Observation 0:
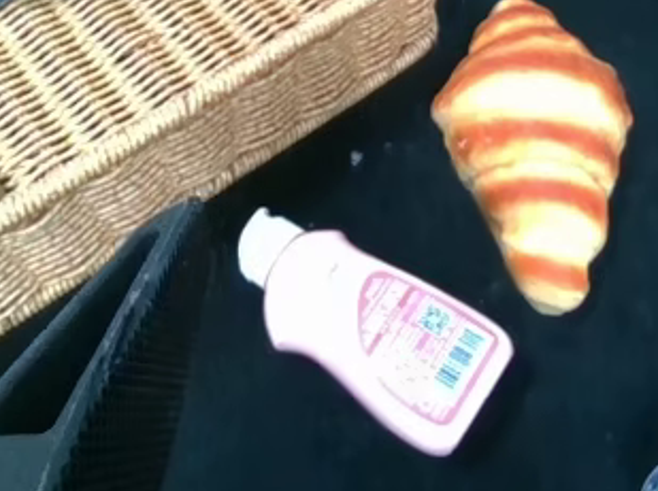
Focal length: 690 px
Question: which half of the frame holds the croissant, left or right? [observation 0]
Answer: Right

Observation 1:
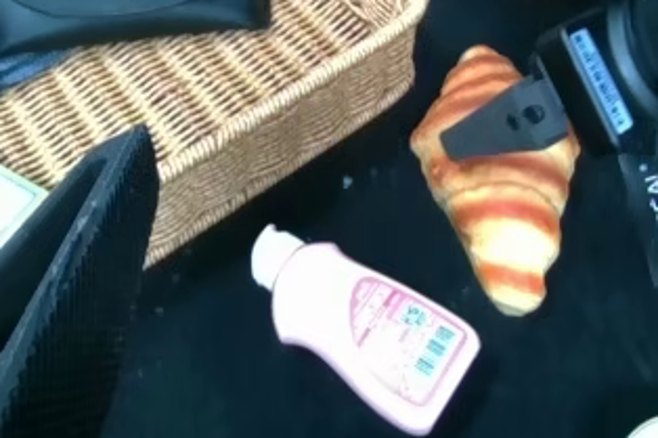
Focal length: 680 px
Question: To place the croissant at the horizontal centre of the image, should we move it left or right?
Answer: Left

